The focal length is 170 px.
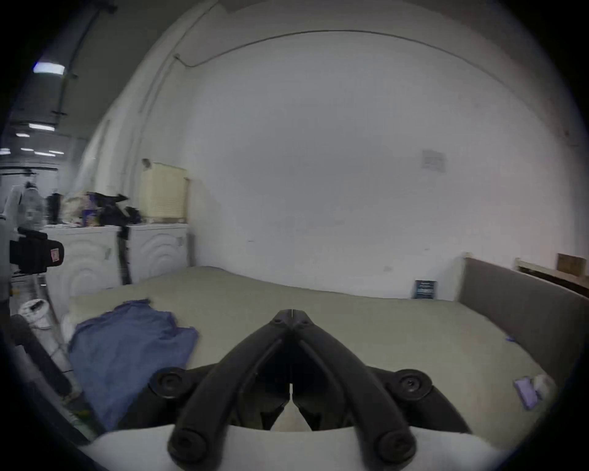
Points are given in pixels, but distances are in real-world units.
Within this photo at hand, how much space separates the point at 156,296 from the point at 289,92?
170.6cm

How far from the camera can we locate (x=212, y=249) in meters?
1.392

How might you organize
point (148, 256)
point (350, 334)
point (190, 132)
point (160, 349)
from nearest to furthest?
point (160, 349), point (350, 334), point (148, 256), point (190, 132)

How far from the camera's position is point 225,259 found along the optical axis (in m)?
1.357

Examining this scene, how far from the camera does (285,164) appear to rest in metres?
1.184

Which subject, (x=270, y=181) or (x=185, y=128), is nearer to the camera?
(x=270, y=181)

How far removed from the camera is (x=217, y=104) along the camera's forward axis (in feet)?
4.339

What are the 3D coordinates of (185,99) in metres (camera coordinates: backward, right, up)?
(-1.461, -1.374, 1.726)

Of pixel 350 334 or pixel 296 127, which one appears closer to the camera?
pixel 350 334

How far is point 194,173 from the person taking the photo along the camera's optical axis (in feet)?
4.662

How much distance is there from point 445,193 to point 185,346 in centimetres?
162.3

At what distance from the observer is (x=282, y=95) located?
1.149m

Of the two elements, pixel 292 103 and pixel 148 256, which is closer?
pixel 148 256

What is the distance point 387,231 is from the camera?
3.382 feet

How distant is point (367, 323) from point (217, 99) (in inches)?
87.44

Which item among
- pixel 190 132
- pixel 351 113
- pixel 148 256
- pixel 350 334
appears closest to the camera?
pixel 350 334

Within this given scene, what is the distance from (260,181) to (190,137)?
1.057 m

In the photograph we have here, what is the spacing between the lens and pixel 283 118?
1160 mm

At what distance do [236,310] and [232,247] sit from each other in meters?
0.688

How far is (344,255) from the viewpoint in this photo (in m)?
1.110

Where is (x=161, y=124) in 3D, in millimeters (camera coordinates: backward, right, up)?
(-1541, -1755, 1479)

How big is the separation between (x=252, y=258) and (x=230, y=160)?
82.3 cm

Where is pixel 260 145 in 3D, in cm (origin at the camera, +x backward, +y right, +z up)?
(-122.5, -26.6, 70.2)
